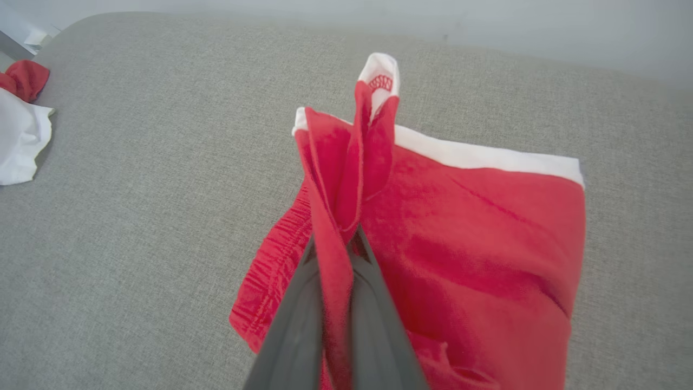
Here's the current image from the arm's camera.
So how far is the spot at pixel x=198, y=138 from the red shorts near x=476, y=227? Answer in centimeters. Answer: 22.5 cm
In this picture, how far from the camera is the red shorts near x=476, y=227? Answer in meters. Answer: 0.156 m
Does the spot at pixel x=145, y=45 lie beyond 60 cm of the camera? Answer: no
